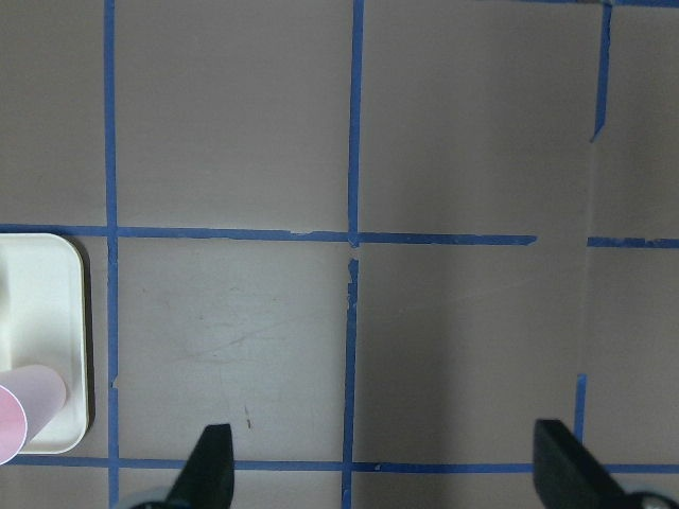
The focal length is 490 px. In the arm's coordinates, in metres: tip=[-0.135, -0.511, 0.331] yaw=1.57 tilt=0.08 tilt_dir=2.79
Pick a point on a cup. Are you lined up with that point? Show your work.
Cup: at (32, 389)
Where the gripper would land: (348, 301)
Error right in the image ≈ -0.288 m
Error up in the image ≈ -0.066 m
Image right, in the arm's axes = (cos(yaw), sin(yaw)) = (cos(1.57), sin(1.57)) = (0.001, 1.000)
Image up, in the arm's axes = (-sin(yaw), cos(yaw)) = (-1.000, 0.001)
Move = error right · image right + error up · image up = -0.288 · (0.001, 1.000) + (-0.066) · (-1.000, 0.001) = (0.066, -0.288) m
Target = tip + move = (-0.135, -0.511) + (0.066, -0.288) = (-0.069, -0.799) m
Distance to move = √(0.066² + (-0.288)²) = 0.295 m
Lined up (within 0.02 m)? 0.295 ≥ 0.02, so no
